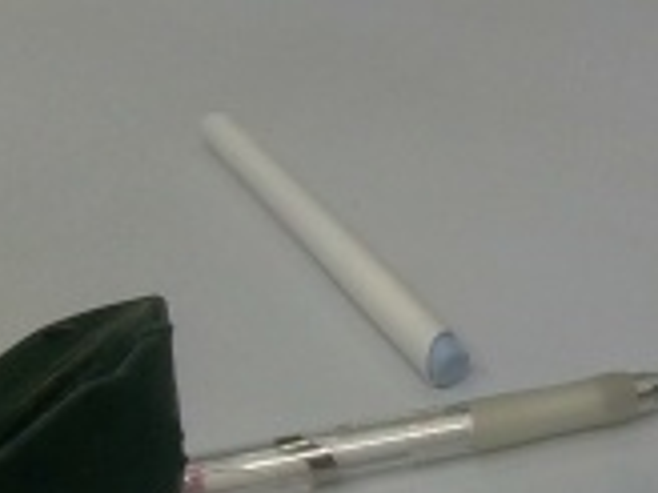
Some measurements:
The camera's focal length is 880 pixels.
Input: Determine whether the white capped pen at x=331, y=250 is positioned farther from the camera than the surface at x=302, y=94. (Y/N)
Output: N.
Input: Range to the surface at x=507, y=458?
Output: The surface at x=507, y=458 sits about 19.1 centimeters away.
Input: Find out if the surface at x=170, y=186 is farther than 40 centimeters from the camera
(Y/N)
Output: N.
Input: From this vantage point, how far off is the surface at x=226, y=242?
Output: It's about 27.1 centimeters away.
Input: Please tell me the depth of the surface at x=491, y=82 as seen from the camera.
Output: Roughly 32.8 centimeters from the viewpoint.
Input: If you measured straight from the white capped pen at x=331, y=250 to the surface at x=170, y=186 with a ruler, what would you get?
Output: Best guess: 7.6 centimeters.
